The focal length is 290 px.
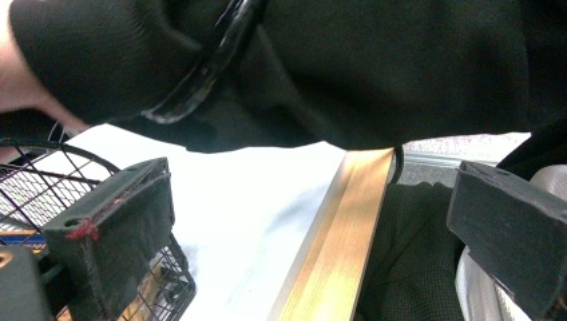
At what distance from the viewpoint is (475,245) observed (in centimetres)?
8.2

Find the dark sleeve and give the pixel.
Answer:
(334,67)

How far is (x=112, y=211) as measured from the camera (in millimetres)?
66

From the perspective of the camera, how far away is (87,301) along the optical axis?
62mm

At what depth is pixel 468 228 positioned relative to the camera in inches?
3.30
